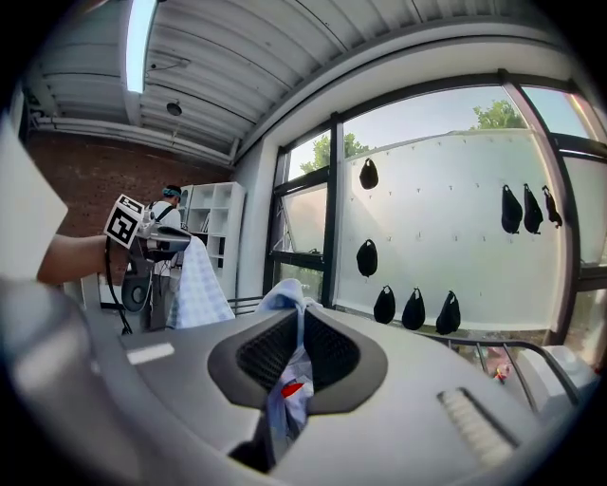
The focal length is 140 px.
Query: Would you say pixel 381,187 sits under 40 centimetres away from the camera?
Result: No
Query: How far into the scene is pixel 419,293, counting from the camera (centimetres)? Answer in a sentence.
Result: Pixel 419,293 has a depth from the camera of 70.0 centimetres.
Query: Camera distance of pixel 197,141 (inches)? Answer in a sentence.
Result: Pixel 197,141 is at a depth of 72.7 inches.
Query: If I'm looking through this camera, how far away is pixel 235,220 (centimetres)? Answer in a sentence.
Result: Pixel 235,220 lies at roughly 159.5 centimetres from the camera.
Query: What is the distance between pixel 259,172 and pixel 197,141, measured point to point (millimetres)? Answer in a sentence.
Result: Going straight from pixel 259,172 to pixel 197,141 covers 1581 millimetres.
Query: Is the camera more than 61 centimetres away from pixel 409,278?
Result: Yes
